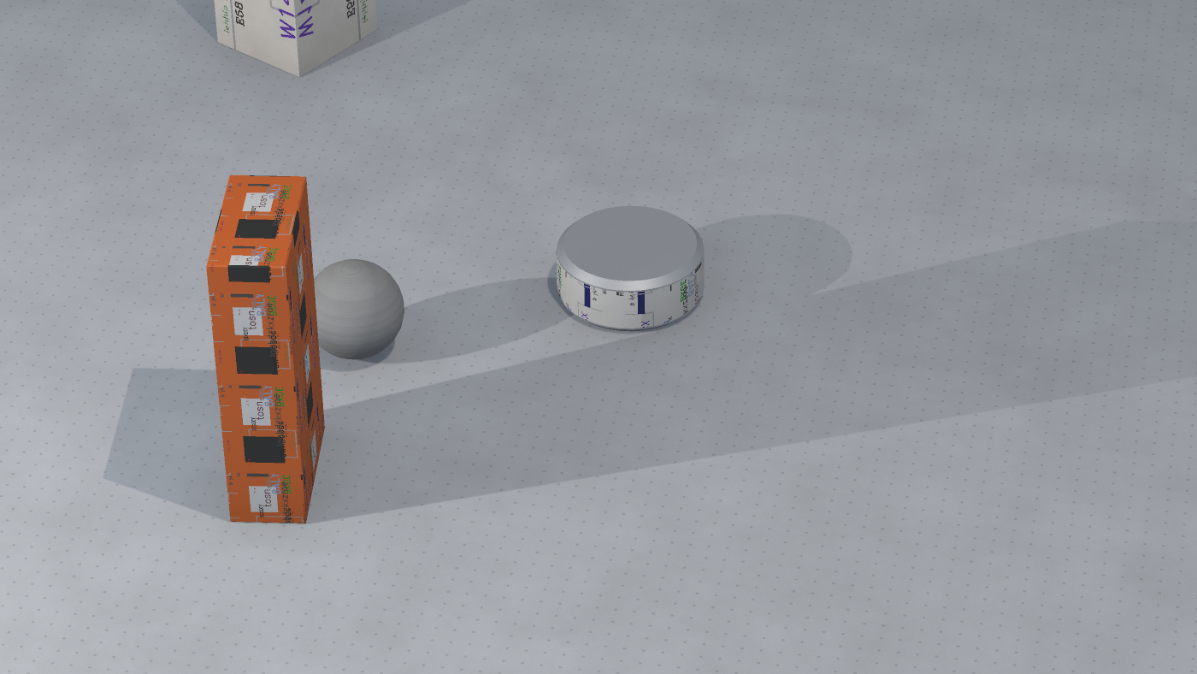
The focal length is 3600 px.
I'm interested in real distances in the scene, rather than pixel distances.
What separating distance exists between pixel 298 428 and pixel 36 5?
23.33 inches

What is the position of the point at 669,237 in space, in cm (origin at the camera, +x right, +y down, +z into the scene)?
(4.1, -5.7, 207.3)

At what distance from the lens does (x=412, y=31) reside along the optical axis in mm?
2333

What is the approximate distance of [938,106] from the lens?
2250 mm

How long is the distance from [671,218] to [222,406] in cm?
33.6

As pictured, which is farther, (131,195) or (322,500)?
(131,195)

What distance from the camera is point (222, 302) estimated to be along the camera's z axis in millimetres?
1837

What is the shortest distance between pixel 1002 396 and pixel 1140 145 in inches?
10.93

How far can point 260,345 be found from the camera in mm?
1851

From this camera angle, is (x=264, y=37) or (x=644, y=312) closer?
(x=644, y=312)

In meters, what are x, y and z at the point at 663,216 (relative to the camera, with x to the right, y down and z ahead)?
(0.038, -0.070, 2.090)

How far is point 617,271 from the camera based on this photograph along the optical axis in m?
2.045

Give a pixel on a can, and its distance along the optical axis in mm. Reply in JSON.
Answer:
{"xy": [630, 268], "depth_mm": 2048}

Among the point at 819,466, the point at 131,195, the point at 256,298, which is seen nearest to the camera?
the point at 256,298

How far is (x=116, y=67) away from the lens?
7.550 ft

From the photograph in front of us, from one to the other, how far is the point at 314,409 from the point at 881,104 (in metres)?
0.490

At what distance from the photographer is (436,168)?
220.0 cm

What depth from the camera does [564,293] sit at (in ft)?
6.780
